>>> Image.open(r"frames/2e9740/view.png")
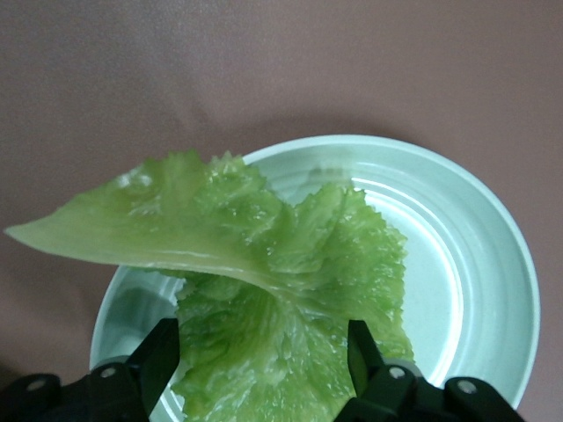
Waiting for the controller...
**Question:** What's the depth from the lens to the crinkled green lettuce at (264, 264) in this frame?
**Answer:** 4.9 in

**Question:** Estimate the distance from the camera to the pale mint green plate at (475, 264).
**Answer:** 6.3 in

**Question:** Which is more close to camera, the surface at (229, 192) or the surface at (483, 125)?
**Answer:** The surface at (229, 192)

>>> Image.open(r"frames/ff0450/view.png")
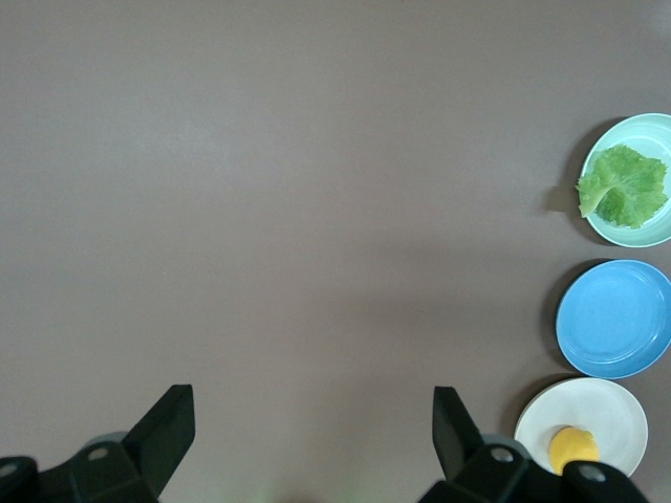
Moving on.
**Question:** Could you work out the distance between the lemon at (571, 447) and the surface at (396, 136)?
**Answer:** 22.6 in

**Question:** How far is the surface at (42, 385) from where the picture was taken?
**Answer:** 25.6 in

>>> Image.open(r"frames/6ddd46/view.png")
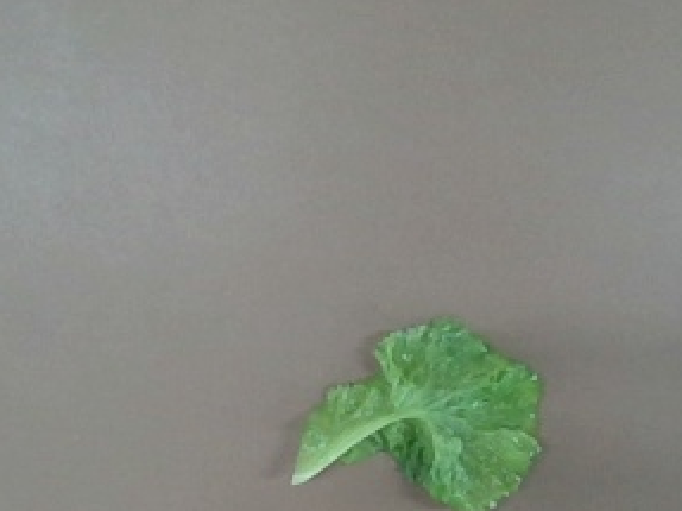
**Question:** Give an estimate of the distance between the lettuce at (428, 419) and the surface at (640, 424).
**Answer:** 6.0 in

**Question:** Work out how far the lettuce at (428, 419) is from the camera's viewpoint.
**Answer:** 23.1 in

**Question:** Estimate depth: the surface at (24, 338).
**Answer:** 23.7 in

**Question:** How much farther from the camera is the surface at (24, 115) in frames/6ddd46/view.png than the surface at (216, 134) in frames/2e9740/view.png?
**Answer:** 17.9 in

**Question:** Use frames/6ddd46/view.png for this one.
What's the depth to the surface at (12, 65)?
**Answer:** 23.5 in

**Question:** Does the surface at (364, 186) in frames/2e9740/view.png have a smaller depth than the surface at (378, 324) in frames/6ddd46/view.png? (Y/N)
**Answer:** Y

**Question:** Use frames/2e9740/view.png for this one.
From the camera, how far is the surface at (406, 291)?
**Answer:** 6.5 in

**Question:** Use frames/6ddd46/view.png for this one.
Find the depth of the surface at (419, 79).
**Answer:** 23.9 in

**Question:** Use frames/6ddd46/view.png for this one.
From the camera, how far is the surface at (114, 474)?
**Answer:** 23.9 in

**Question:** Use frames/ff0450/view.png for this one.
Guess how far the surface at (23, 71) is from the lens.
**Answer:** 22.6 in

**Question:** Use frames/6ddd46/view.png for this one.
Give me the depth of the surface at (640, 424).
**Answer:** 24.3 in

